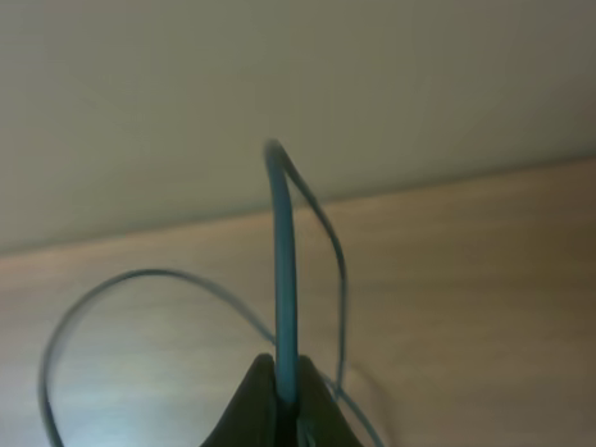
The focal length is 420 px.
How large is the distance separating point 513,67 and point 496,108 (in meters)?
0.04

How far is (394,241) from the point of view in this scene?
0.38 metres

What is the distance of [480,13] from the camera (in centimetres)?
27.0

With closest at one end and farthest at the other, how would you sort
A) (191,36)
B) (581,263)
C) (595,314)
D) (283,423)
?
(283,423)
(191,36)
(595,314)
(581,263)

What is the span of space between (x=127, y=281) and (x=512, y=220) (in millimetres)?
367

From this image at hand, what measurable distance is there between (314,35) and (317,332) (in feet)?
0.74

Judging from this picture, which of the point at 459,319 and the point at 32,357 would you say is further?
the point at 32,357

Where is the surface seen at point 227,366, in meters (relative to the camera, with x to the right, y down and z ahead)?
(-0.059, 0.119, 0.344)

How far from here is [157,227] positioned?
451 millimetres

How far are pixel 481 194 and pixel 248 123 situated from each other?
0.22 m

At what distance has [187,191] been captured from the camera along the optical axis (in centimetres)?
40.8

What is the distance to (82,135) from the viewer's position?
348 mm

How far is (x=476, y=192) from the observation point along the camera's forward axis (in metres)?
0.39

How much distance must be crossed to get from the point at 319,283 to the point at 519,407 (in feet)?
0.56

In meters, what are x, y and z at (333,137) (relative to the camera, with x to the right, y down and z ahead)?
(0.030, -0.073, 0.355)

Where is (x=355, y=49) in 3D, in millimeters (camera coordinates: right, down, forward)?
(40, -121, 289)

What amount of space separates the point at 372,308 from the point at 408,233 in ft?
0.26

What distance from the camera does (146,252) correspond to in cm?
43.4

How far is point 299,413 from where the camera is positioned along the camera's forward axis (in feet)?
0.22

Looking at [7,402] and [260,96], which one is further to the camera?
[7,402]

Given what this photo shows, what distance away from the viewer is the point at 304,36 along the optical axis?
0.919ft

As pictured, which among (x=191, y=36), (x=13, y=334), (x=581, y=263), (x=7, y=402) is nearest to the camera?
(x=191, y=36)

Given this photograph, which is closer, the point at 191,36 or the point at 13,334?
the point at 191,36
